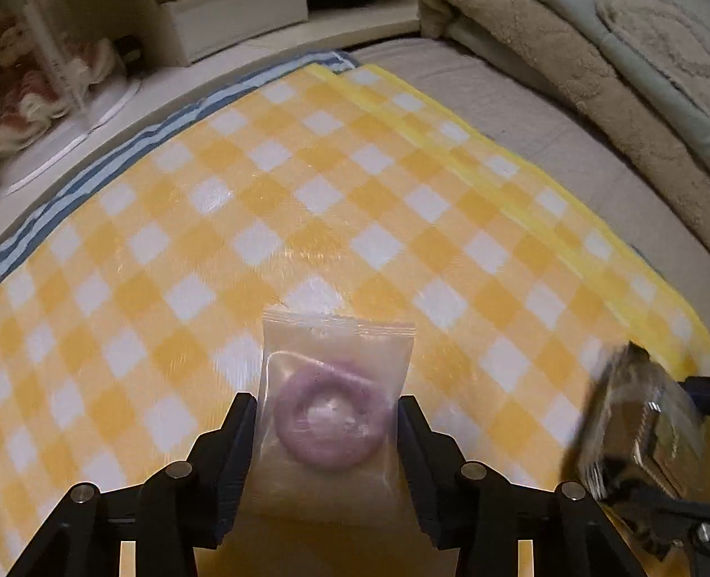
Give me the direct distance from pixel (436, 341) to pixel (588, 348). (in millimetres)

80 millimetres

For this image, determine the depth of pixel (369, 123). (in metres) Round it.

0.21 metres

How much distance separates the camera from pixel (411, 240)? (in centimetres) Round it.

16 centimetres

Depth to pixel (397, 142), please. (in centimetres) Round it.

20 centimetres

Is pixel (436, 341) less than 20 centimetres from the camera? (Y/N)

Y

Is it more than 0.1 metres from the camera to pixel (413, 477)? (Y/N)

N

